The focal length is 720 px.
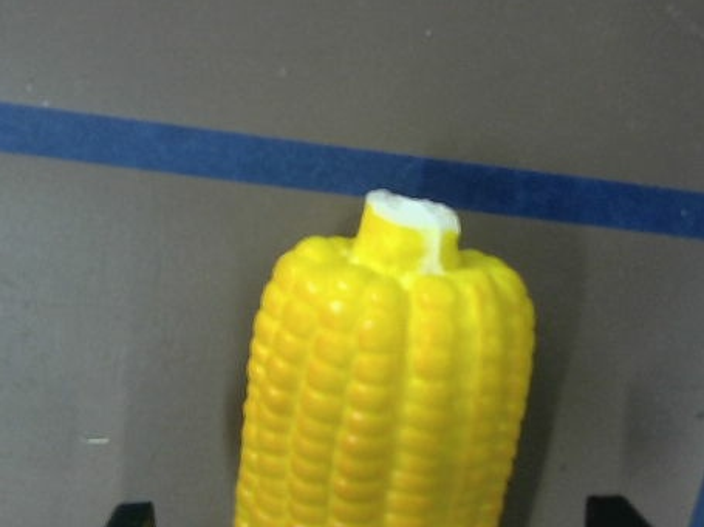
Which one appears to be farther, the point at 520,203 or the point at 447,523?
the point at 520,203

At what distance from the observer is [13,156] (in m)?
0.144

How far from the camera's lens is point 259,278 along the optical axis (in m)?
0.155

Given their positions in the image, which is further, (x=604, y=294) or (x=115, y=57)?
(x=604, y=294)

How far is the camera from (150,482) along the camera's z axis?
16.6 centimetres

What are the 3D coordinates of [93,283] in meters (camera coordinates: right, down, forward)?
(-0.056, 0.004, 0.152)

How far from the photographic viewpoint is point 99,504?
167 mm

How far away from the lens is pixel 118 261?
0.152 metres

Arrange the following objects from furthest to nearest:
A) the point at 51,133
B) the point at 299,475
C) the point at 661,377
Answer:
the point at 661,377 → the point at 51,133 → the point at 299,475

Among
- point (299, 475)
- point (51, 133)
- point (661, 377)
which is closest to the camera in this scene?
point (299, 475)

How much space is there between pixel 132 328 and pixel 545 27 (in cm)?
10.7

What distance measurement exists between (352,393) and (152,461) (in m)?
0.072

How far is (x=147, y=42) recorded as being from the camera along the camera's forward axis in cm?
14.0

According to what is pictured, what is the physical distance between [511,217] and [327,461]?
6.7cm

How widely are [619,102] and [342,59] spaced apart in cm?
5.7

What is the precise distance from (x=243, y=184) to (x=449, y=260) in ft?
0.165

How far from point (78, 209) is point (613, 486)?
0.138m

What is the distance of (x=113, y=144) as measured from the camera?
14.5 centimetres

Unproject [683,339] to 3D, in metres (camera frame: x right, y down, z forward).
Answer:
(0.074, 0.017, 0.165)

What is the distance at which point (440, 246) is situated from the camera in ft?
0.397

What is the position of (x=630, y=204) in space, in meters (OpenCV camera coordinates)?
(0.059, -0.012, 0.155)

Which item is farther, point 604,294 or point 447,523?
point 604,294

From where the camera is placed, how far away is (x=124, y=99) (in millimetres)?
143
